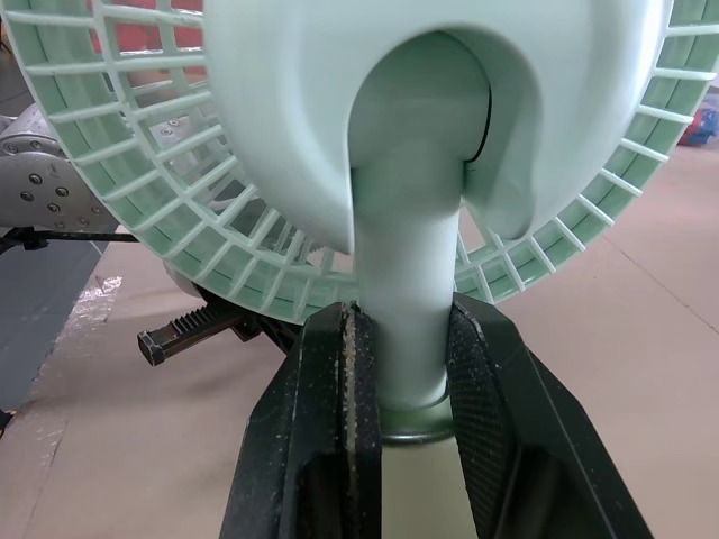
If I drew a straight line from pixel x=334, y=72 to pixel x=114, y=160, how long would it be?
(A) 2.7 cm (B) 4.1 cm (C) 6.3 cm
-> (C)
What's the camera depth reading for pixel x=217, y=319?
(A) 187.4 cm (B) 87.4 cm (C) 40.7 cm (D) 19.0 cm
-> (D)
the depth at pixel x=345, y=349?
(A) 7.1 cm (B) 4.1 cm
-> (A)
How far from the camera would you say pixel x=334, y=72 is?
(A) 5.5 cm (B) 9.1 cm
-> (A)
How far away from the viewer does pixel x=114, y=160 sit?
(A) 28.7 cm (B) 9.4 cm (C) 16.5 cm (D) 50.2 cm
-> (B)
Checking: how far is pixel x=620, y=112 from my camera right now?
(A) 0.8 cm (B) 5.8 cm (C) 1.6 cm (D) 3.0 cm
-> (B)
